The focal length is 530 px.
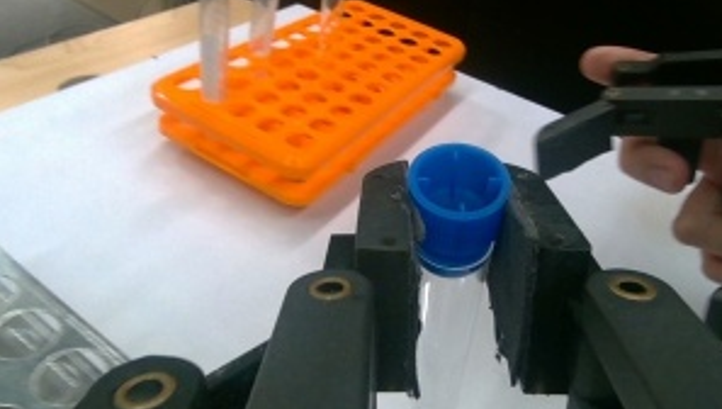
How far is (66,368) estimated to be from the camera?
0.165m

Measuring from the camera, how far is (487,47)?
1093 mm

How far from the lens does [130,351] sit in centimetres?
25.2

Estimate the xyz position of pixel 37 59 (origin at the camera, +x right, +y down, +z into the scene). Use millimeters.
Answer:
(-278, -125, 469)

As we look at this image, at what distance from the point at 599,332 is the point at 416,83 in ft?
1.128

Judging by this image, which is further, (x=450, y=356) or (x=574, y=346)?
(x=450, y=356)

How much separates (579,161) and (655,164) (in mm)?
31

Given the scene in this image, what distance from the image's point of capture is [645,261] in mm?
347

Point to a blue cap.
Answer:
(458,200)

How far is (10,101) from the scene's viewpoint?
418mm

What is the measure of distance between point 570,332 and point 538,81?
106.0 centimetres

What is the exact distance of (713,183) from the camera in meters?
0.231

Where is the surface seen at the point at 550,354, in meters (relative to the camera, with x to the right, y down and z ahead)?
(0.030, 0.024, 0.082)

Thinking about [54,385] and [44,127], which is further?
[44,127]

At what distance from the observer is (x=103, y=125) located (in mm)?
378

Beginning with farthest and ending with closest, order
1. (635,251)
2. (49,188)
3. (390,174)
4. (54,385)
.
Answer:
(635,251) → (49,188) → (54,385) → (390,174)

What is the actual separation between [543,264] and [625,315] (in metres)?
0.015

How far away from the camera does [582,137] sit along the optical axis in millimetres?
226
